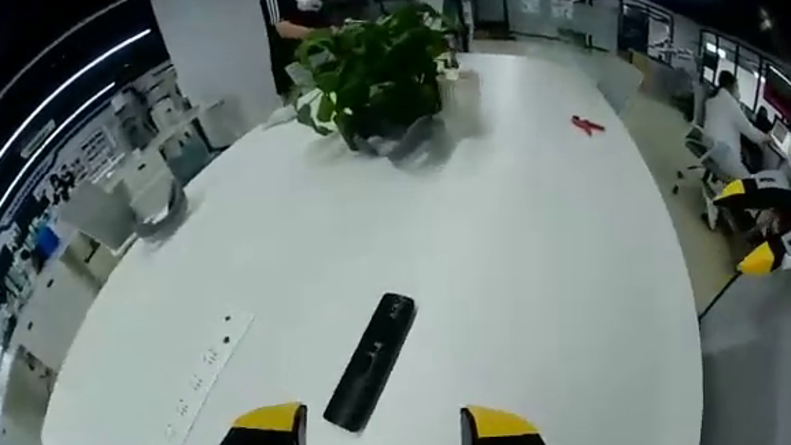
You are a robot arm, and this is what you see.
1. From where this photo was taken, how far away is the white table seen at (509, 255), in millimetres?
335 millimetres
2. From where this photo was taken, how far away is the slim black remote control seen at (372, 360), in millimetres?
276 millimetres
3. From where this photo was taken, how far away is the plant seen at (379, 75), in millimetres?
447 millimetres
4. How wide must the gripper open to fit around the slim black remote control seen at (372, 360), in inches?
1.7 inches
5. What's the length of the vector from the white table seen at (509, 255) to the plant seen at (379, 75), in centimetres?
38.5 centimetres
